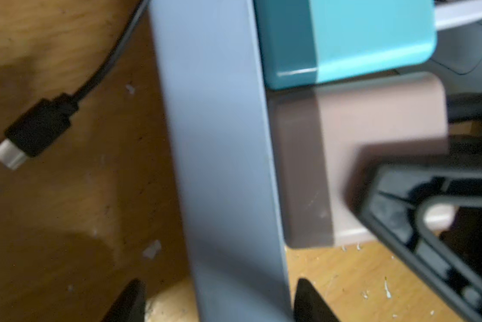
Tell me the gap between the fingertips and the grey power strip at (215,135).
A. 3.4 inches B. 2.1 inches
B.
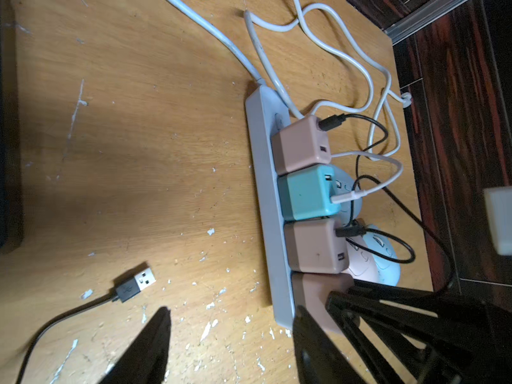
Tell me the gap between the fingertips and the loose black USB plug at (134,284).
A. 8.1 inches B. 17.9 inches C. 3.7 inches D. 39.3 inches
C.
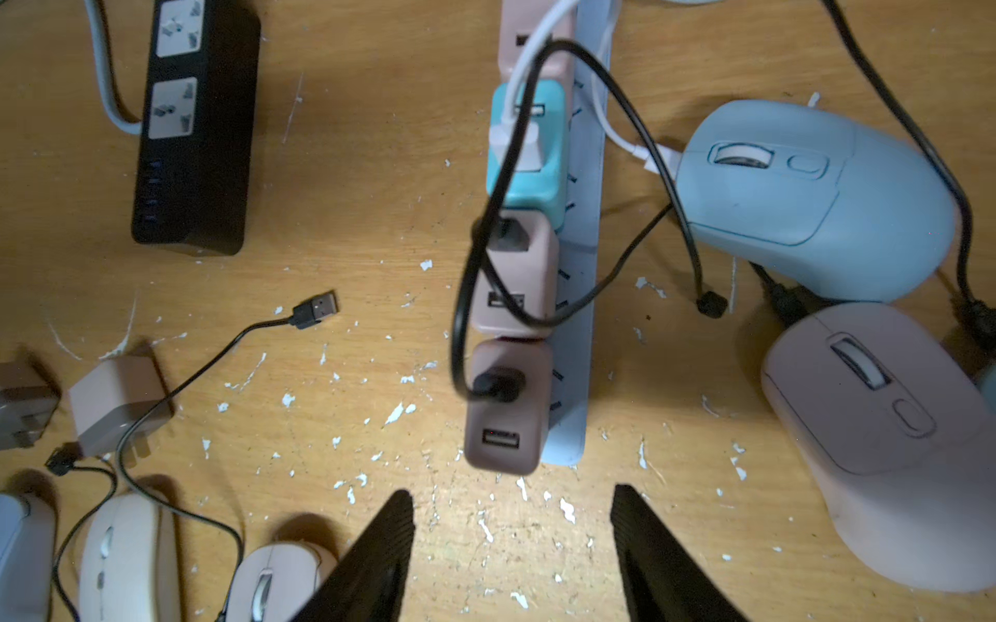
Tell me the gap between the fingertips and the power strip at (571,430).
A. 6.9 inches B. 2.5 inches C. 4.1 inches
B.
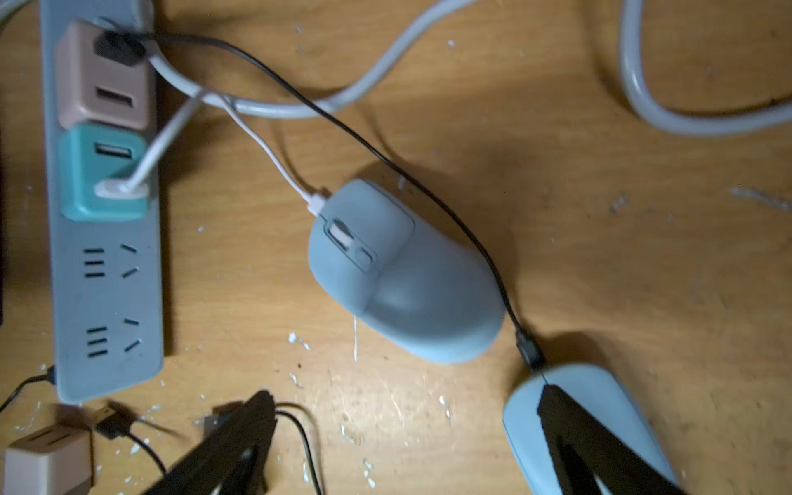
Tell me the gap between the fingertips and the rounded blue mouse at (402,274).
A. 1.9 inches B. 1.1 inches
A.
